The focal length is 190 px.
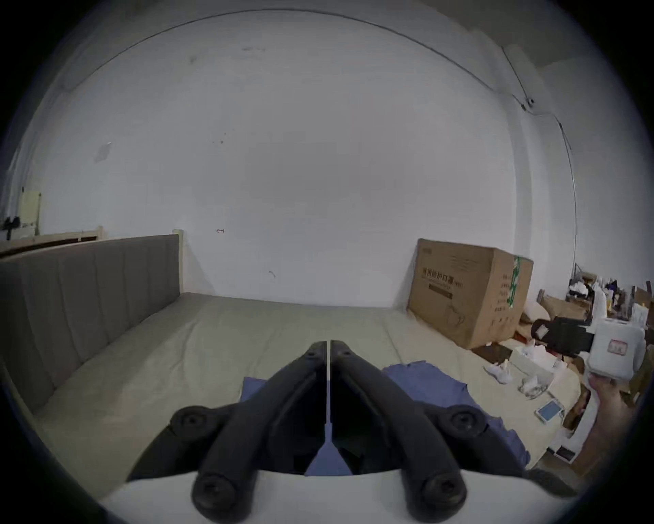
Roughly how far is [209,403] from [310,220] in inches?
38.27

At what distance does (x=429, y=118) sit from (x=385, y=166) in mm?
633

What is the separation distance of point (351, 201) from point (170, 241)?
3.469 ft

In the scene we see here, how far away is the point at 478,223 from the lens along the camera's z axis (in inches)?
51.05

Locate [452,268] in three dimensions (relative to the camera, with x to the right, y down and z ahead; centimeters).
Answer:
(67.2, 2.8, 90.3)

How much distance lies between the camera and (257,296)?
1099 mm

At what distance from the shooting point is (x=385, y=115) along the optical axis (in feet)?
3.379

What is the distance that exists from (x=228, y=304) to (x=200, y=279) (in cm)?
27.4

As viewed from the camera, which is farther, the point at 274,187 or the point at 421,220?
the point at 421,220

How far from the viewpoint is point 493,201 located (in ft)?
4.220

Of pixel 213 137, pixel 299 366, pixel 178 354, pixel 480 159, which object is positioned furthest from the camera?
pixel 480 159

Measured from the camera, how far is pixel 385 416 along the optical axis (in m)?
0.049

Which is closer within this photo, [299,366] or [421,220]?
[299,366]

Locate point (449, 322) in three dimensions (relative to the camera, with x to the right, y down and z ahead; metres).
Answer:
(0.644, 0.315, 0.867)

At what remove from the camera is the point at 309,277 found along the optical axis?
1138mm

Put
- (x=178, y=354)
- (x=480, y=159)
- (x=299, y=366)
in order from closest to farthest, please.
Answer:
(x=299, y=366), (x=178, y=354), (x=480, y=159)

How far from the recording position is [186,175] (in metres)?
0.900

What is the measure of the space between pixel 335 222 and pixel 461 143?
1.289 meters

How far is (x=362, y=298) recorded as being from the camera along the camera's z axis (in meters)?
1.223

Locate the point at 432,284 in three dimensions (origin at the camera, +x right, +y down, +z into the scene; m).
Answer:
(0.632, 0.129, 1.058)

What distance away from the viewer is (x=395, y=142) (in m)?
1.076

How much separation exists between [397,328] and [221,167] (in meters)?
1.330

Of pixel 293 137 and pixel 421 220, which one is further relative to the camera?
pixel 421 220
